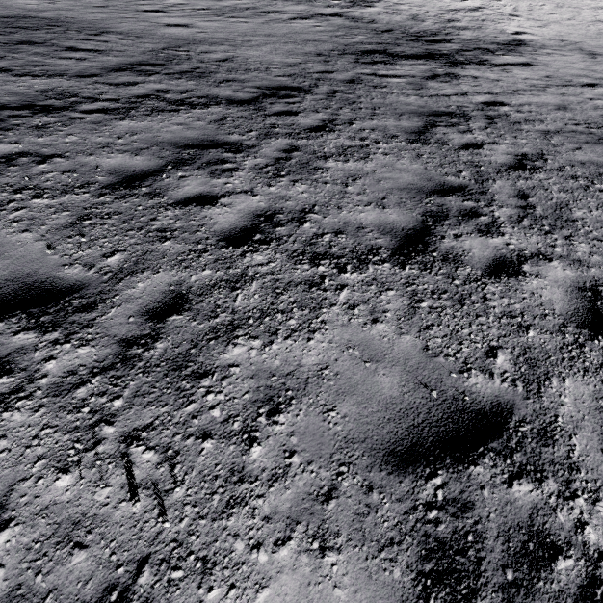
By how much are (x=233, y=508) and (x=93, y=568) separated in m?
0.79

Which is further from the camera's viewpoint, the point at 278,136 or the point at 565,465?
the point at 278,136

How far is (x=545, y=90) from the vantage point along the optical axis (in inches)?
402

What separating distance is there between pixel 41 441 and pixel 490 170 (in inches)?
291

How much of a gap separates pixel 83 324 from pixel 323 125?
6169 millimetres

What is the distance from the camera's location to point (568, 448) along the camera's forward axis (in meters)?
2.39

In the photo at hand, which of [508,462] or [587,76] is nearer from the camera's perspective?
[508,462]

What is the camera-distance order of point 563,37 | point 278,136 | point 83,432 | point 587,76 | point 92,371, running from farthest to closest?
point 563,37 > point 587,76 > point 278,136 > point 92,371 > point 83,432

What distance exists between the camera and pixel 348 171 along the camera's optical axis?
5.33 m

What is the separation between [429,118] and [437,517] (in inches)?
330

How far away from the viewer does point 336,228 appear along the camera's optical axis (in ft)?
13.6

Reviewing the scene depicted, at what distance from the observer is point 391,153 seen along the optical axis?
6028 millimetres

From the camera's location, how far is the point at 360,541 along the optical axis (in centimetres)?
191

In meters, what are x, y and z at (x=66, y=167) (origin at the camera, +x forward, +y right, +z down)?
(4.68, -3.54, -2.03)

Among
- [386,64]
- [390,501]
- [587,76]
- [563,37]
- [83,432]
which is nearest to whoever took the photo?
[390,501]

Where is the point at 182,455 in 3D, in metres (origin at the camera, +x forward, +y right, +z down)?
(2.15, -0.83, 1.07)

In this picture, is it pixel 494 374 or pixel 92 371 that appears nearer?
pixel 92 371

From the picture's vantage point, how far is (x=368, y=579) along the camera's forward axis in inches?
70.6

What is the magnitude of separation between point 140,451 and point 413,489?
1917 mm

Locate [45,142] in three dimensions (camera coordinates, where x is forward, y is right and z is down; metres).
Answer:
(5.18, -4.27, -2.66)

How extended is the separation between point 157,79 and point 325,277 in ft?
26.8

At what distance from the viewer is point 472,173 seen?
568 cm

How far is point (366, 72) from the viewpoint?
33.1 feet
